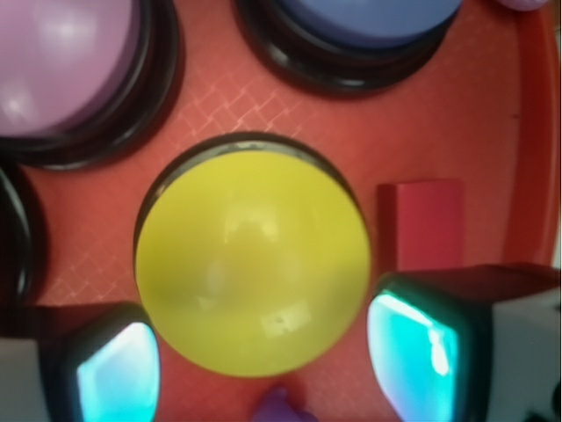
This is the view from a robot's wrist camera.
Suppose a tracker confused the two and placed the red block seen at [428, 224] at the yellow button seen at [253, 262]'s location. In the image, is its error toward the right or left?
Left
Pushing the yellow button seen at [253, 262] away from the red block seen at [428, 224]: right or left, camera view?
Left
